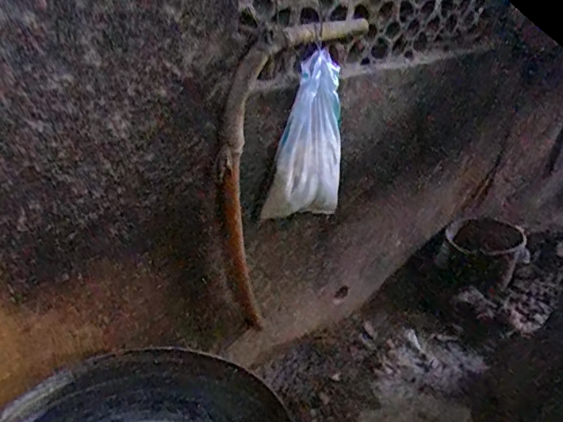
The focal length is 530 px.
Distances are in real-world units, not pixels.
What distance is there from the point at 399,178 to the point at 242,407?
1170 mm

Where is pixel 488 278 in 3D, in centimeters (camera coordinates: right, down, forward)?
(89.2, 28.8, 227.3)

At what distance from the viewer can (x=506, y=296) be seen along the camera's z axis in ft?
7.423

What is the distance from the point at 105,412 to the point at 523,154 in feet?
7.357

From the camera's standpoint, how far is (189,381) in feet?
3.440

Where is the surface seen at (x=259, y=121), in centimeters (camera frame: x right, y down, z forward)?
(-5.6, -23.0, 136.2)

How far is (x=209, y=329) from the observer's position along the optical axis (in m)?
1.537

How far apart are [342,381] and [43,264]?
111.2cm

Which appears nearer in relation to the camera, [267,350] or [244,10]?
[244,10]

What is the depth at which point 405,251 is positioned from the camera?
2.192 metres

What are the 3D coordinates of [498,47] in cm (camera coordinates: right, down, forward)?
(84.4, -63.8, 205.7)

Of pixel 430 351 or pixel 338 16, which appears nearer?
pixel 338 16

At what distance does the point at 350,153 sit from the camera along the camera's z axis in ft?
5.789

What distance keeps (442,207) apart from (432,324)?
490 mm

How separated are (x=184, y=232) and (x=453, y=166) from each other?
1.242 meters

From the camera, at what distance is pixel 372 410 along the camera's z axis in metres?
1.732

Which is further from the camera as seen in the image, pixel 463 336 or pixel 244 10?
pixel 463 336

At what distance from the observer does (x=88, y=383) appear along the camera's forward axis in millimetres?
1011

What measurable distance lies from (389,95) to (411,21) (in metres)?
0.240

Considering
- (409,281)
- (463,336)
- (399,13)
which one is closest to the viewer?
(399,13)

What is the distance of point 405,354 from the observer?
1.956 m

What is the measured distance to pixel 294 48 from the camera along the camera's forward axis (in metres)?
1.323

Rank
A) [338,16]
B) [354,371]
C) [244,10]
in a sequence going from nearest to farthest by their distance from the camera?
[244,10] < [338,16] < [354,371]
